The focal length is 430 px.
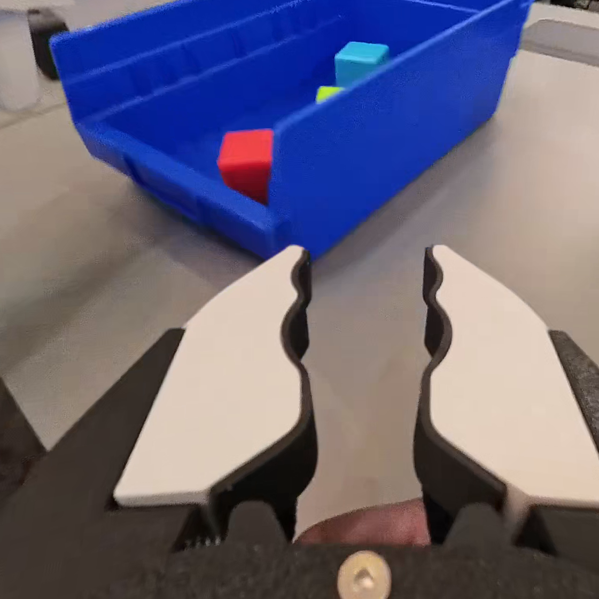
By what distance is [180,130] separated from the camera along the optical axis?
378mm

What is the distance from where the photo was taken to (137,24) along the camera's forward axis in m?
0.323

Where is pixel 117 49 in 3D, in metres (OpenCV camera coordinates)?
(-0.123, -0.178, 0.324)

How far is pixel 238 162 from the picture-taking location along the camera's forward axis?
0.941ft

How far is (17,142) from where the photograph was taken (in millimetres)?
441

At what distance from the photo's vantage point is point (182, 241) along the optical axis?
1.017 ft

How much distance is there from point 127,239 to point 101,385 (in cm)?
11.8

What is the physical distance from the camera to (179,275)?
0.945 feet

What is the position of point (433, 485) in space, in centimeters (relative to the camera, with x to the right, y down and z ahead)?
(2.4, 3.2, 7.3)

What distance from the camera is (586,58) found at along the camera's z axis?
42.9 centimetres

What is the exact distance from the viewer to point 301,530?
0.581ft

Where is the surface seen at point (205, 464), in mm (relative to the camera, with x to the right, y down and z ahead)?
(-13, 25, 70)

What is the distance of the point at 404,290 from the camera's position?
0.250 meters
